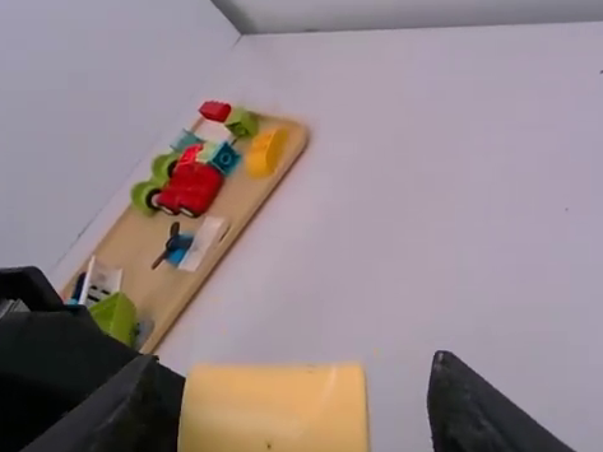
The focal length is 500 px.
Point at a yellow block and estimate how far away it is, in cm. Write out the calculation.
Pixel: (264, 430)
Opposite edges: (180, 430), (367, 430)
Apparent size = 367 - 180 = 187 px
Physical size ≈ 3.2 cm
Depth = focal length * physical size / apparent size = 500 * 3.2 / 187 = 8.6 cm
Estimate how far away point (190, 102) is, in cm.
83.6
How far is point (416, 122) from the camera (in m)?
0.458
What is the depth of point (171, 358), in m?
0.476
